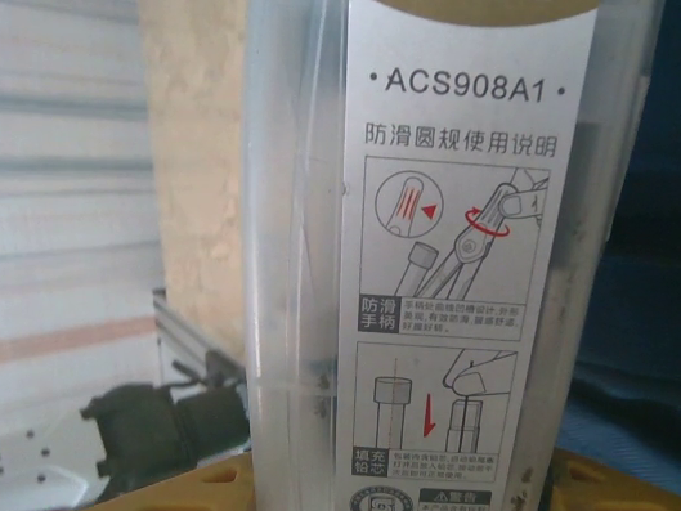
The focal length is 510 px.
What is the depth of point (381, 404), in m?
0.07
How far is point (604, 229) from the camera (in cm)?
6.3
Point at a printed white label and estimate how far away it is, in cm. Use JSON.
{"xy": [461, 112], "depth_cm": 5.7}
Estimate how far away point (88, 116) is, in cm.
62.1
